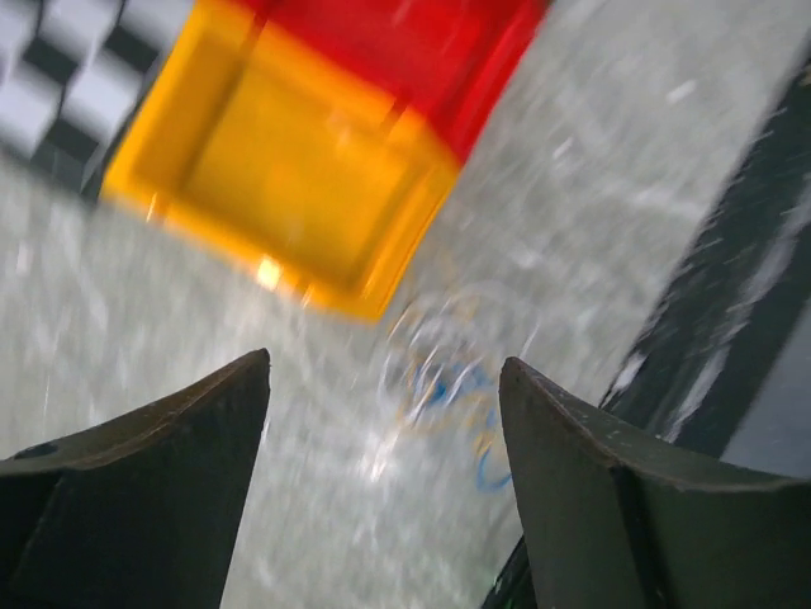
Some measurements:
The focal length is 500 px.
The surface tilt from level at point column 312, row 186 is 1 degree.
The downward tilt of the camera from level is 81 degrees.
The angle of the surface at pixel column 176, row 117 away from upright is 0 degrees.
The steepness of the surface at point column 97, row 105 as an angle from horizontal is 1 degree.
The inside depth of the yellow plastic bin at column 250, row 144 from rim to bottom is 77 millimeters.
